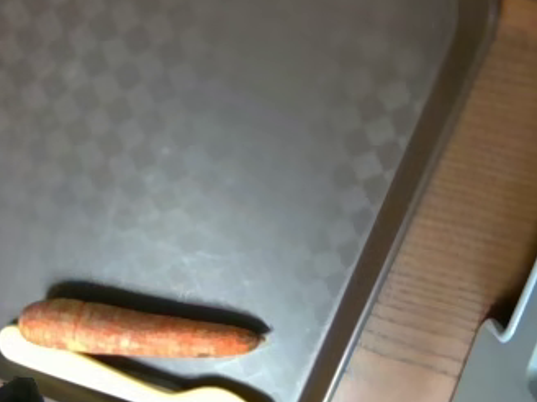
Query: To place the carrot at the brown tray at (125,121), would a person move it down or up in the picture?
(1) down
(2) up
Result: 2
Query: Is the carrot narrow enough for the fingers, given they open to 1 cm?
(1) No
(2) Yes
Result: 1
